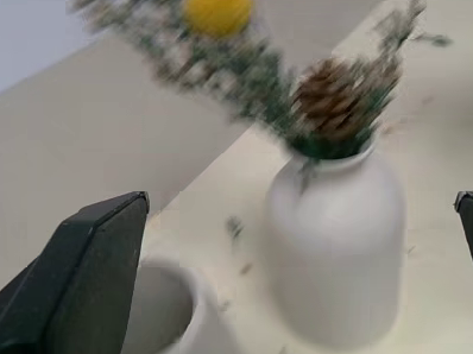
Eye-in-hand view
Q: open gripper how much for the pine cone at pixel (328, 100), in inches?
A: About 1.1 in.
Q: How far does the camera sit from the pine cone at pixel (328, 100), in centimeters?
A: About 21.2 cm.
